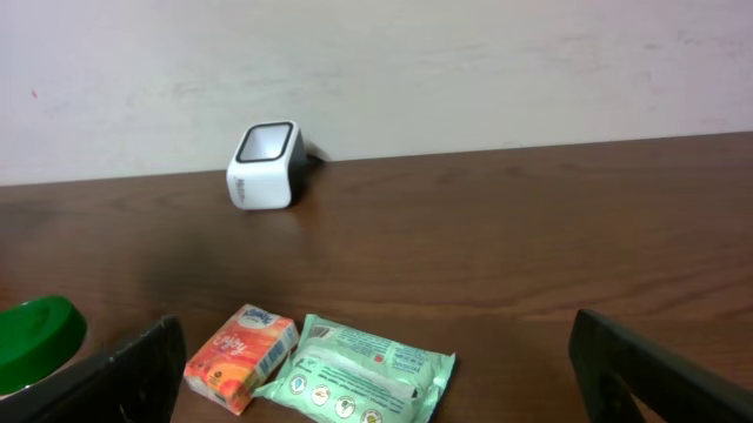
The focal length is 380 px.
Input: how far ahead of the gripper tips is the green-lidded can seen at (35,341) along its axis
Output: 4.4 in.
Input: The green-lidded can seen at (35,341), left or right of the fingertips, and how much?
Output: Left by 8.5 in.
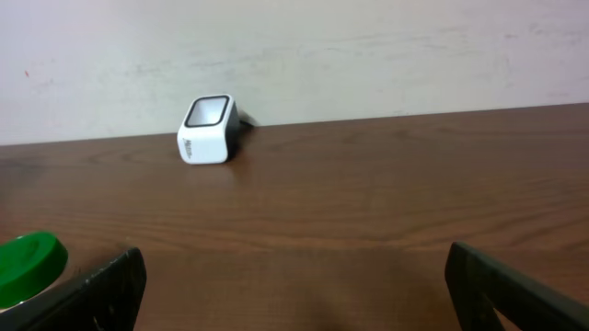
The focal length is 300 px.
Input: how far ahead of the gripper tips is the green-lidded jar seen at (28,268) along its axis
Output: 4.4 in.
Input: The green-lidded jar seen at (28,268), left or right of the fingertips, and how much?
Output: Left by 8.5 in.
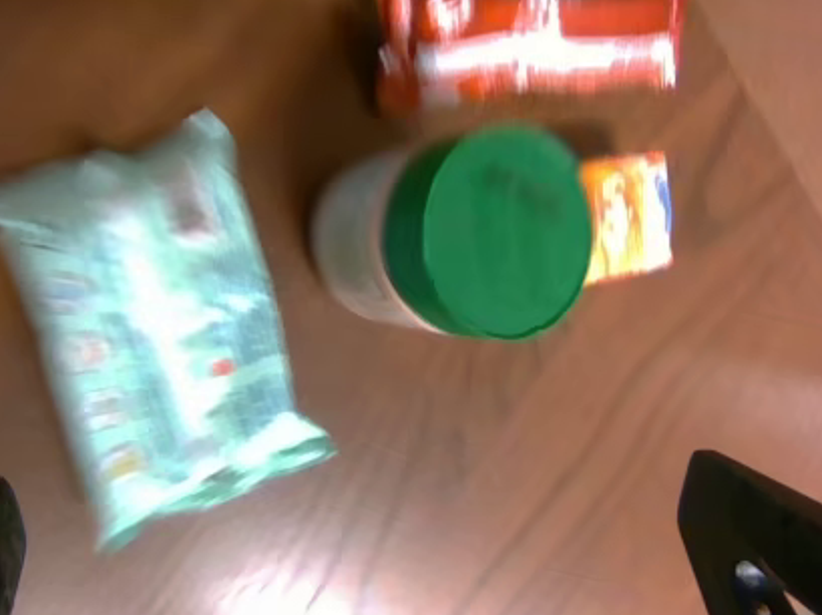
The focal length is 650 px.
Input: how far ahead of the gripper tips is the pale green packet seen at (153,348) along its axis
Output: 5.0 in.
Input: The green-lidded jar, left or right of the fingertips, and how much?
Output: Right by 1.8 in.
